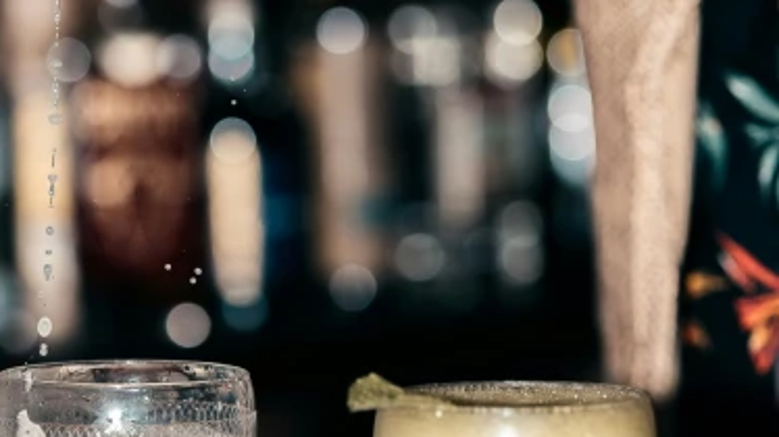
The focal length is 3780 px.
1. Give me the depth of the cocktail garnish.
1.16 m
2. Give me the depth of the spot at <750, 358>.
1.47 m
3. Give me the depth of the spot at <761, 59>.
1.47 m
4. Give me the depth of the spot at <400, 7>.
2.39 m
5. Give me the depth of the spot at <103, 398>.
1.20 m
6. I'd like to know the distance between the cocktail garnish at <384, 396> and the spot at <761, 59>.
0.36 m
